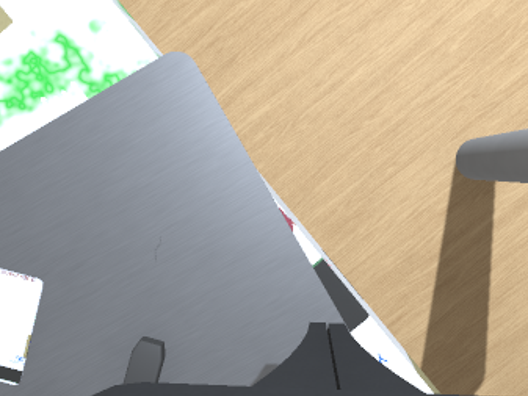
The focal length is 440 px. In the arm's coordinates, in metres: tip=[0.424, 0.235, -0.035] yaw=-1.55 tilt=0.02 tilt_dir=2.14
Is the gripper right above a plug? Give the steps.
Plug: at (146, 360)
Going straight down, the gripper lands at: (321, 292)
Gap right in the image ≈ -0.081 m
Gap up in the image ≈ -0.034 m
Image right, in the arm's axes = (cos(yaw), sin(yaw)) = (cos(-1.55), sin(-1.55)) = (0.021, -1.000)
Image up, in the arm's axes = (-sin(yaw), cos(yaw)) = (1.000, 0.021)
Move = gap right × image right + gap up × image up = -0.081 × (0.021, -1.000) + (-0.034) × (1.000, 0.021) = (-0.036, 0.080) m
New position = tip + move = (0.424, 0.235) + (-0.036, 0.080) = (0.388, 0.315) m
Distance to move = √((-0.036)² + 0.080²) = 0.088 m
Lined up (within 0.02 m)? 0.088 ≥ 0.02, so no
